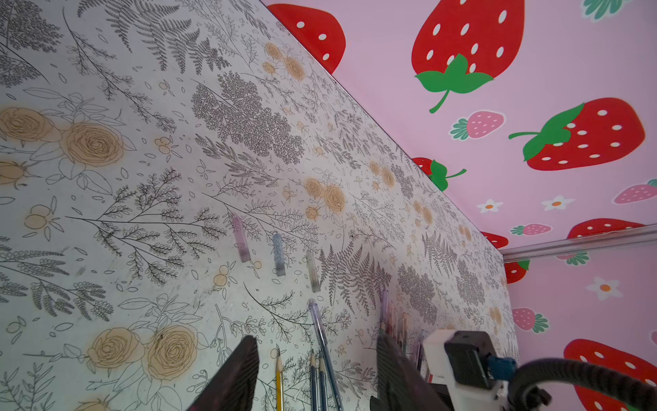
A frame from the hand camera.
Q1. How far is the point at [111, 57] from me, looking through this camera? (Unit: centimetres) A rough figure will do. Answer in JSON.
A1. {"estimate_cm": 23}

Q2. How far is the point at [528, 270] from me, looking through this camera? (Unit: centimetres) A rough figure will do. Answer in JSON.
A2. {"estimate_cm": 75}

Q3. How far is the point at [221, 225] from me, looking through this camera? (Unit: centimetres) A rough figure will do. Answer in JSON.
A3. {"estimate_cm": 25}

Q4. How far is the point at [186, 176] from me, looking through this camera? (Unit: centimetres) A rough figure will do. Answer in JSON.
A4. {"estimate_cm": 24}

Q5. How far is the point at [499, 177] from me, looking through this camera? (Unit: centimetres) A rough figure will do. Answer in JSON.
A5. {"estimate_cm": 59}

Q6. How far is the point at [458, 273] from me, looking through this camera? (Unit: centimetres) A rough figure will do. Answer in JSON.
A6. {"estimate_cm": 55}

